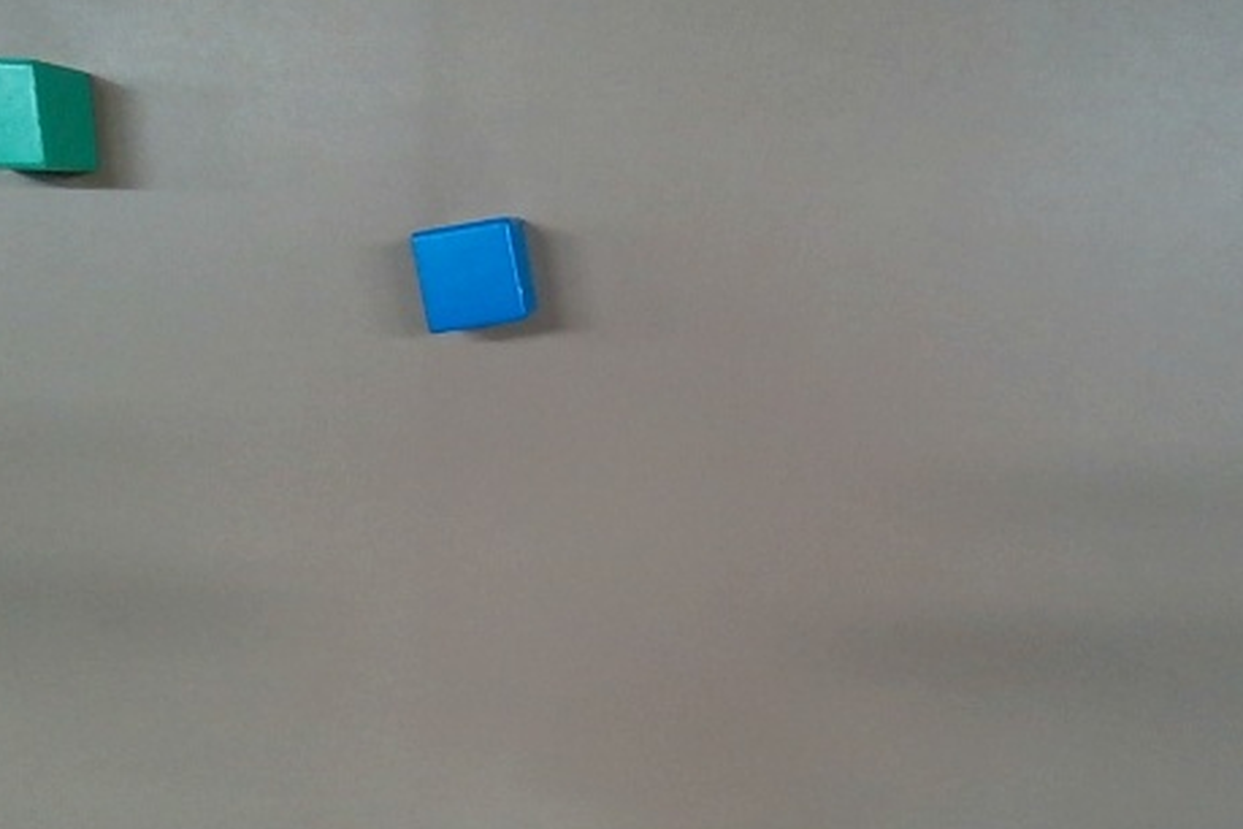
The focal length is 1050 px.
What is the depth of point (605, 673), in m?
0.612
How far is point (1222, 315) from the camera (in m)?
0.543
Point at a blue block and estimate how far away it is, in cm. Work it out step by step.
Position in the image: (472, 269)
Edges: (421, 285), (530, 265)
Apparent size = sqrt((530 - 421)^2 + (285 - 265)^2) = 111 px
Real size ≈ 5.5 cm
Distance = focal length * real size / apparent size = 1050 * 5.5 / 111 = 52.0 cm
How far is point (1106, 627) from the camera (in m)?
0.591
